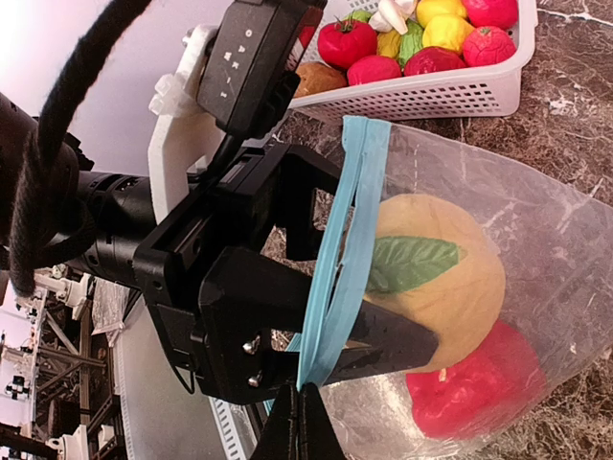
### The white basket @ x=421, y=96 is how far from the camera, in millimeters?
about 296 mm

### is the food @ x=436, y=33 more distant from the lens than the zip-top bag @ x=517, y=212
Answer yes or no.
yes

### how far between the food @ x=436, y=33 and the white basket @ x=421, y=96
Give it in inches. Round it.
about 4 in

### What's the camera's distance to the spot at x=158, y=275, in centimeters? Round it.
about 9 cm

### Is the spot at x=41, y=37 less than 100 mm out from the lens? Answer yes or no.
no

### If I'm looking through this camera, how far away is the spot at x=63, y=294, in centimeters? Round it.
about 107 cm

